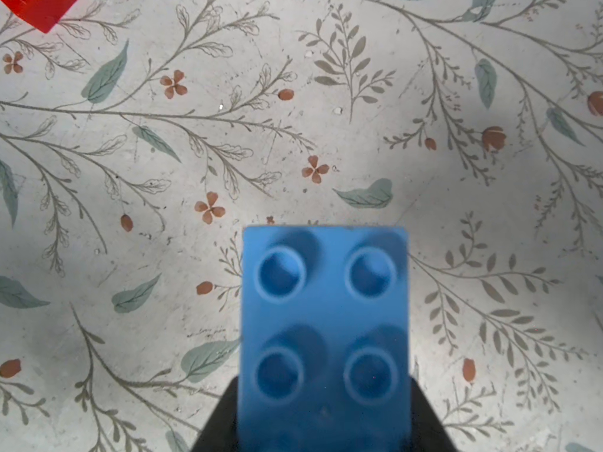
[request] Which is at a greater distance from the camera, the surface at column 297, row 66 or the surface at column 314, row 405? Answer in a sentence.
[reply] Of the surface at column 297, row 66 and the surface at column 314, row 405, the one sitting further away is the surface at column 297, row 66.
[request] Which is at a greater distance from the camera, the surface at column 520, row 368 or the surface at column 334, row 445? Answer in a sentence.
[reply] Of the surface at column 520, row 368 and the surface at column 334, row 445, the one sitting further away is the surface at column 520, row 368.
[request] Which is at a greater distance from the camera, the surface at column 570, row 321 or the surface at column 426, row 404? Answer in a sentence.
[reply] Of the surface at column 570, row 321 and the surface at column 426, row 404, the one sitting further away is the surface at column 570, row 321.
[request] The surface at column 21, row 107 — depth, in millimetres? Answer in a sentence.
[reply] The scene depth at the surface at column 21, row 107 is 209 mm.
[request] How far do you reckon the surface at column 21, row 107 is from the surface at column 297, row 66, in millimetres? Answer in a sentence.
[reply] The Euclidean distance from the surface at column 21, row 107 to the surface at column 297, row 66 measures 144 mm.
[request] How far is it from the surface at column 314, row 405 over to the surface at column 570, row 321, in millimetres? Answer in a sentence.
[reply] The distance separating the surface at column 314, row 405 and the surface at column 570, row 321 is roughly 167 mm.
[request] What's the 3D distance the surface at column 520, row 368 to the surface at column 426, row 404, in millimetres? Answer in a sentence.
[reply] The distance separating the surface at column 520, row 368 and the surface at column 426, row 404 is roughly 140 mm.
